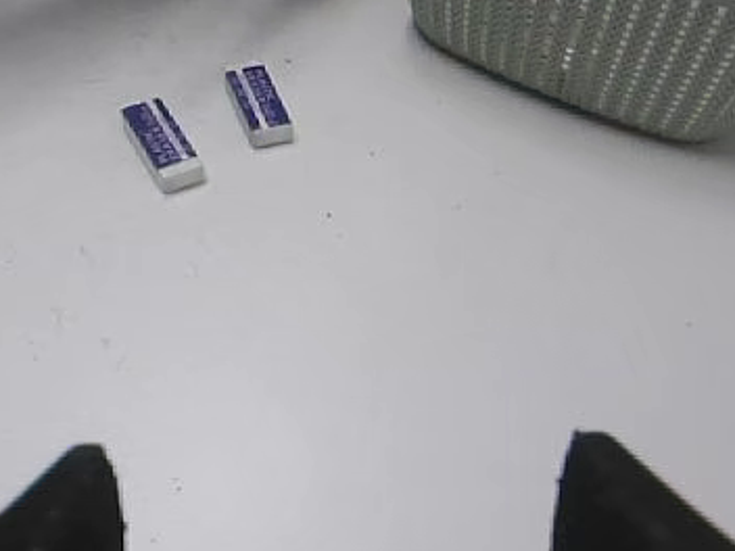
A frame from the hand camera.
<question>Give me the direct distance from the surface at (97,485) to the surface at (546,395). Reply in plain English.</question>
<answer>Around 310 mm.</answer>
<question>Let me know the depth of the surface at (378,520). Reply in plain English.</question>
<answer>About 359 mm from the camera.</answer>
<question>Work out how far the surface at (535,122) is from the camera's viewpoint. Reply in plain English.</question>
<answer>499 mm from the camera.</answer>
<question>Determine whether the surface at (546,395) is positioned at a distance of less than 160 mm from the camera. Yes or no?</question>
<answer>No</answer>
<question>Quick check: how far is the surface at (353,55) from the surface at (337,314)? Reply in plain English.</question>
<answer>164 mm</answer>
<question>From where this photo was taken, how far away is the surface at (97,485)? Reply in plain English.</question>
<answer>The camera is 105 mm from the surface at (97,485).</answer>
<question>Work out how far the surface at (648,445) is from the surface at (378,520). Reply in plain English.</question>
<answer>Somewhere around 108 mm.</answer>
